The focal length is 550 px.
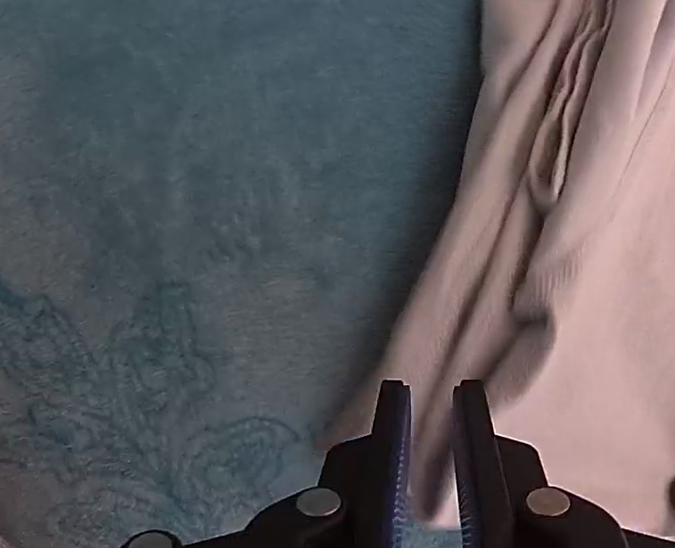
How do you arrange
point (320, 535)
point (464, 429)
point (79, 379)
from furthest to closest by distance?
point (79, 379) > point (464, 429) > point (320, 535)

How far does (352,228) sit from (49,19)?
0.320 feet

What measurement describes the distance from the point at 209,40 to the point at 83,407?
0.09 meters

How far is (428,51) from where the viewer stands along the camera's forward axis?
0.15 metres

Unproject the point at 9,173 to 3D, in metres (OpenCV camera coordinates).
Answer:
(-0.074, -0.021, 0.105)

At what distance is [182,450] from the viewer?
13.6cm

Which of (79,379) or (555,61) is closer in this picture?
(79,379)

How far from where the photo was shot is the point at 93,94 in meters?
0.11

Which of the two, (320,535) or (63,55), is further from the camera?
(63,55)

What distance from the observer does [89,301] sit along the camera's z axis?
0.393ft

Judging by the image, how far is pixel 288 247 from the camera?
0.14 m

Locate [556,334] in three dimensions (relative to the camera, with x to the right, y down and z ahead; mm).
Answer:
(67, 19, 158)

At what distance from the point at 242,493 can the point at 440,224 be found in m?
0.10

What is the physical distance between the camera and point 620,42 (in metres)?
0.15

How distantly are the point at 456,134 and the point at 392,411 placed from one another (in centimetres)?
9.8

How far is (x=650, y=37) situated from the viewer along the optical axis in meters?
0.15

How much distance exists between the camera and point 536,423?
165 millimetres

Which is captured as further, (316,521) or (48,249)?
(48,249)

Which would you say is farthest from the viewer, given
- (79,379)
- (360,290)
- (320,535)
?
(360,290)

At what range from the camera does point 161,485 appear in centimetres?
13.4

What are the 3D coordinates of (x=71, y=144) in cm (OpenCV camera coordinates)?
(-6.1, -2.8, 11.2)

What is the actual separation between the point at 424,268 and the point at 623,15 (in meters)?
0.11
